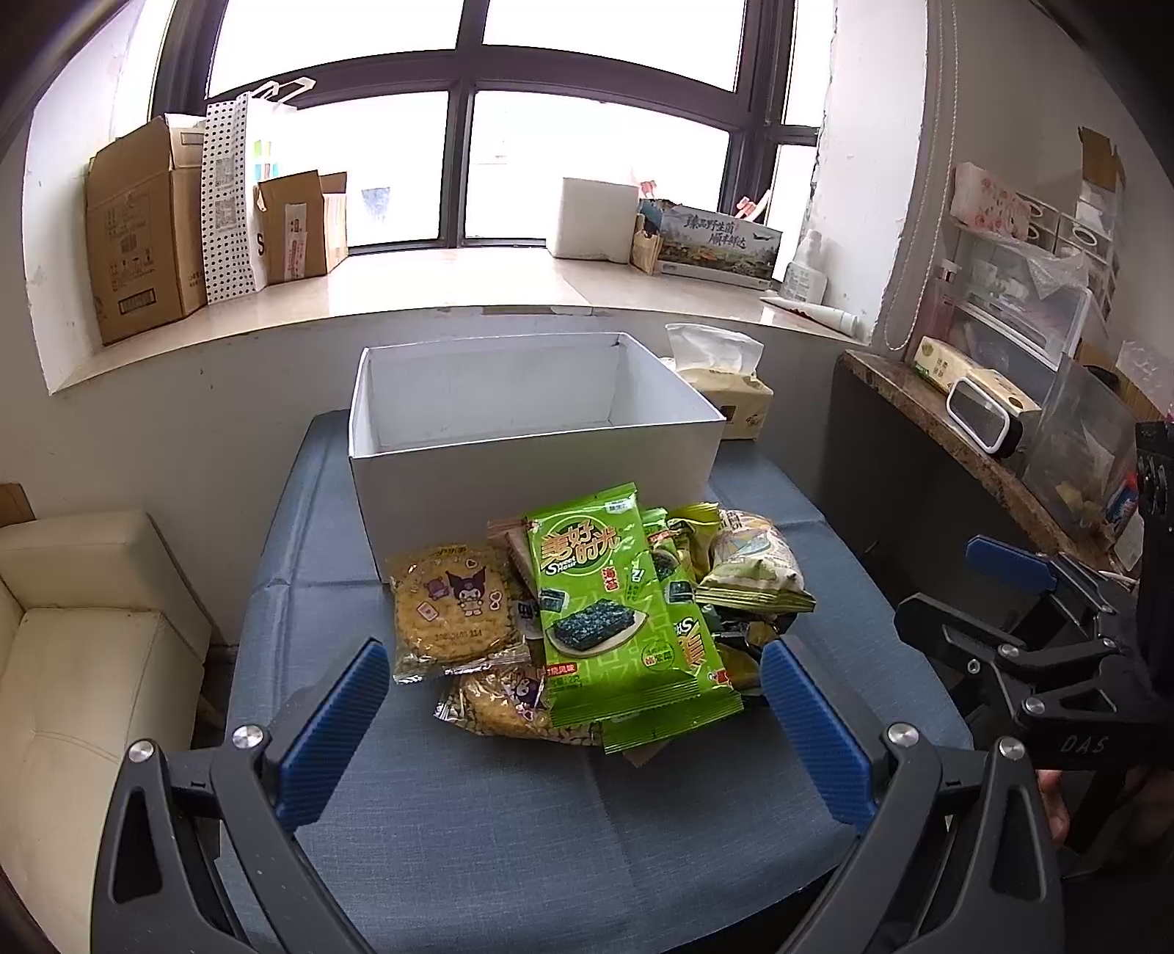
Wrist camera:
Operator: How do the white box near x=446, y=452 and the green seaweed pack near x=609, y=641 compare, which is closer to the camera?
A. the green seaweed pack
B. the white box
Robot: A
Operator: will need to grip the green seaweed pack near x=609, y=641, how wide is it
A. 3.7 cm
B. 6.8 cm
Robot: B
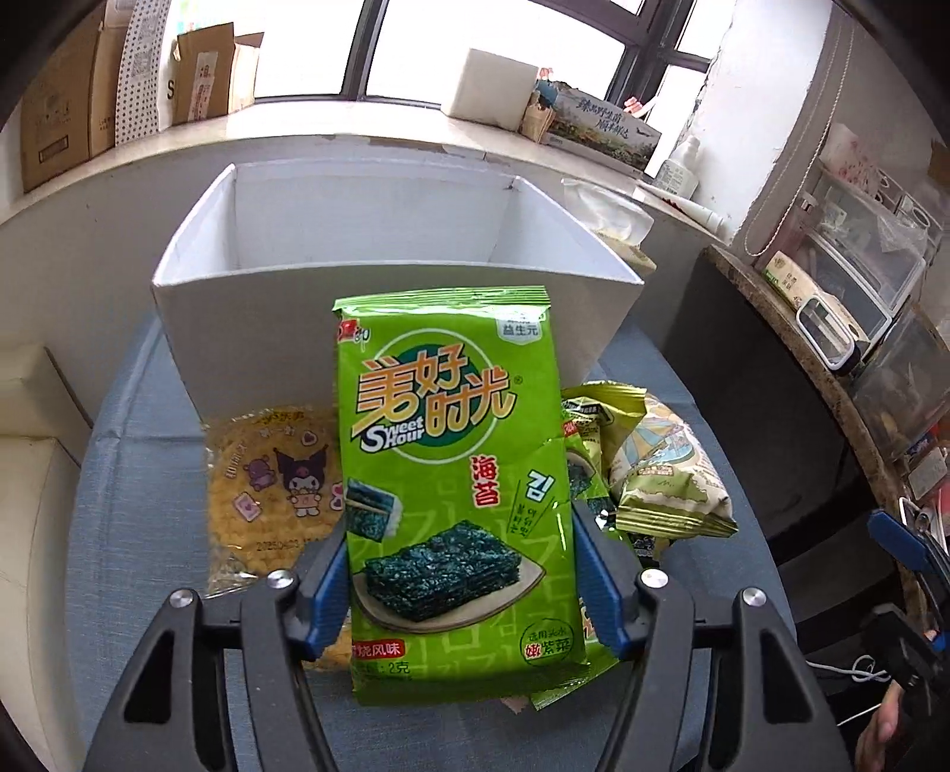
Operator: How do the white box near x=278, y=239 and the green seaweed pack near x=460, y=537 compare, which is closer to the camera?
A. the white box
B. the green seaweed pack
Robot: B
